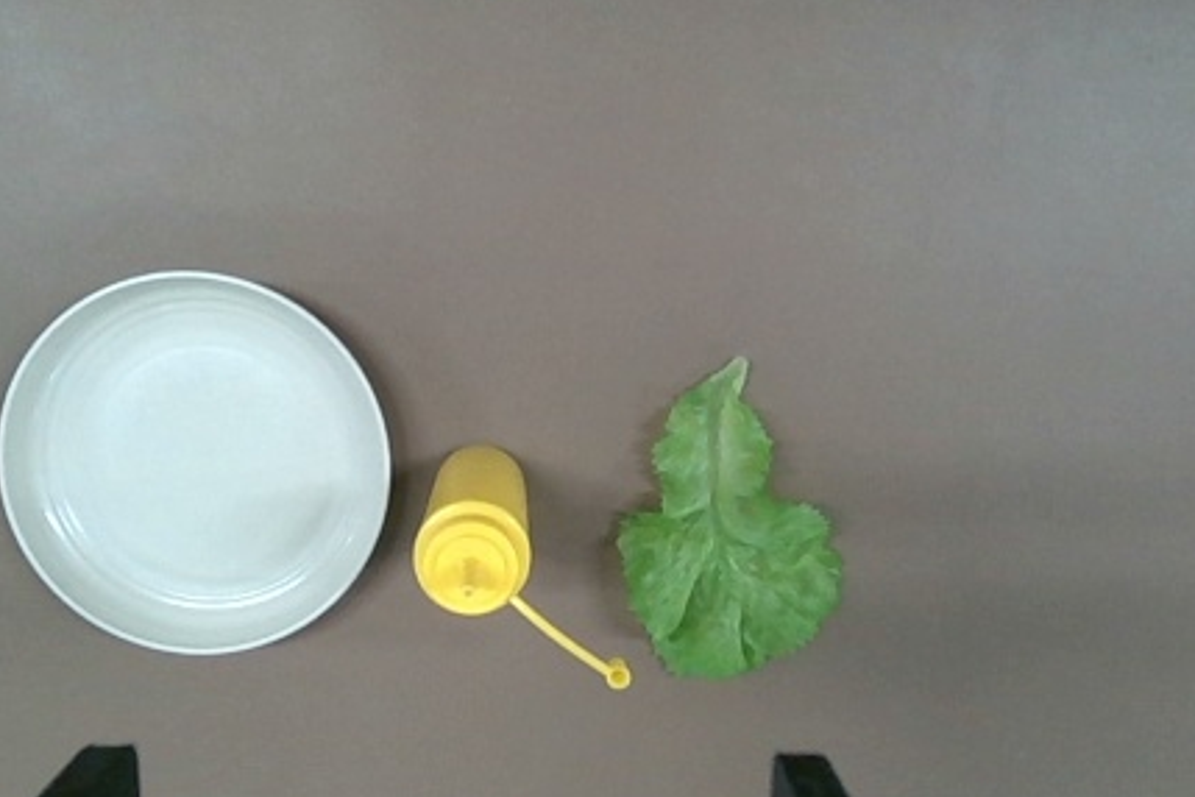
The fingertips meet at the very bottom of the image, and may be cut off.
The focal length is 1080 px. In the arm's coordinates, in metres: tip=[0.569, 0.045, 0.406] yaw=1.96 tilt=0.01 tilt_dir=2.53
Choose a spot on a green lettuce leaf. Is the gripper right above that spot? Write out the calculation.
Green lettuce leaf: at (728, 550)
Where the gripper would land: (498, 416)
Error right in the image ≈ 0.120 m
Error up in the image ≈ -0.073 m
Image right, in the arm's axes = (cos(yaw), sin(yaw)) = (cos(1.96), sin(1.96)) = (-0.379, 0.925)
Image up, in the arm's axes = (-sin(yaw), cos(yaw)) = (-0.925, -0.379)
Move = error right * image right + error up * image up = 0.120 * (-0.379, 0.925) + (-0.073) * (-0.925, -0.379) = (0.022, 0.139) m
Target = tip + move = (0.569, 0.045) + (0.022, 0.139) = (0.591, 0.184) m
Distance to move = sqrt(0.022^2 + 0.139^2) = 0.141 m
Lined up (within 0.02 m)? 0.141 >= 0.02, so no
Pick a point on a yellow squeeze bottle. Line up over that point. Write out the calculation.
Yellow squeeze bottle: at (472, 530)
Where the gripper would land: (498, 416)
Error right in the image ≈ -0.009 m
Error up in the image ≈ -0.027 m
Image right, in the arm's axes = (cos(yaw), sin(yaw)) = (cos(1.96), sin(1.96)) = (-0.379, 0.925)
Image up, in the arm's axes = (-sin(yaw), cos(yaw)) = (-0.925, -0.379)
Move = error right * image right + error up * image up = -0.009 * (-0.379, 0.925) + (-0.027) * (-0.925, -0.379) = (0.028, 0.002) m
Target = tip + move = (0.569, 0.045) + (0.028, 0.002) = (0.597, 0.047) m
Distance to move = sqrt(0.028^2 + 0.002^2) = 0.028 m
Lined up to begin with (within 0.02 m)? 0.028 >= 0.02, so no
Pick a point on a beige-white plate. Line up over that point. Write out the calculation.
Beige-white plate: at (196, 463)
Where the gripper would land: (498, 416)
Error right in the image ≈ -0.158 m
Error up in the image ≈ -0.021 m
Image right, in the arm's axes = (cos(yaw), sin(yaw)) = (cos(1.96), sin(1.96)) = (-0.379, 0.925)
Image up, in the arm's axes = (-sin(yaw), cos(yaw)) = (-0.925, -0.379)
Move = error right * image right + error up * image up = -0.158 * (-0.379, 0.925) + (-0.021) * (-0.925, -0.379) = (0.079, -0.138) m
Target = tip + move = (0.569, 0.045) + (0.079, -0.138) = (0.648, -0.093) m
Distance to move = sqrt(0.079^2 + (-0.138)^2) = 0.159 m
Lined up to begin with (within 0.02 m)? 0.159 >= 0.02, so no
